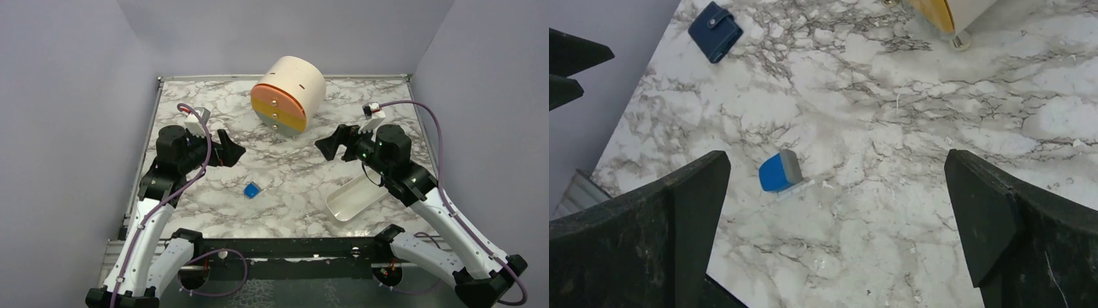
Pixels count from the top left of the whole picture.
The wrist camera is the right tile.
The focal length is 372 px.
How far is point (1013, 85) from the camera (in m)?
0.394
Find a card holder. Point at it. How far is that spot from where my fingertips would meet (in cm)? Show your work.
Where the fingertips would meet: pixel (837, 158), depth ≈ 14.9 cm
Card holder: pixel (715, 30), depth ≈ 62.5 cm
Ahead = object depth − fingertip depth = 62.5 − 14.9 = 47.6 cm
Right of the fingertips ≈ -22.9 cm
Down from the fingertips ≈ -15.8 cm
Total distance = √(ahead² + right² + down²) = √(47.6² + (-22.9)² + (-15.8)²) = 55.1 cm
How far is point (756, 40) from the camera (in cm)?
59.7
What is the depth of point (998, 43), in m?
0.416
